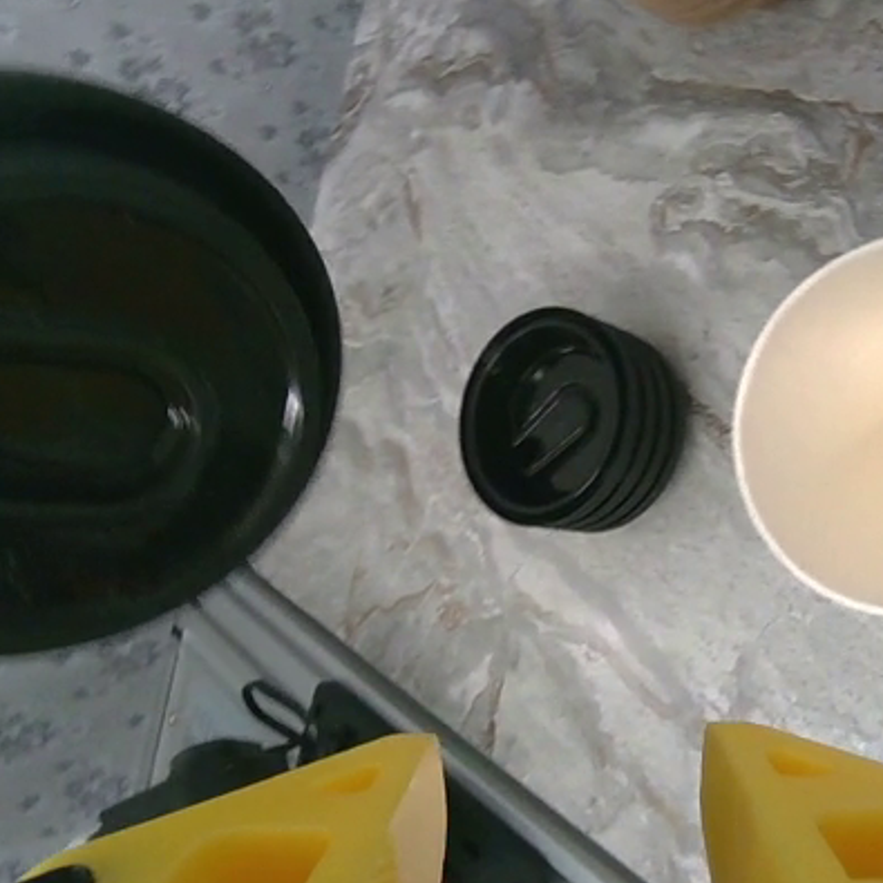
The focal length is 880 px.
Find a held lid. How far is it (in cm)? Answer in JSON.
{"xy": [57, 363], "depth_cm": 11.8}
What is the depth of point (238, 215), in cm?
12.6
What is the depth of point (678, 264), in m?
0.384
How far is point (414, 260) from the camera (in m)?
0.514
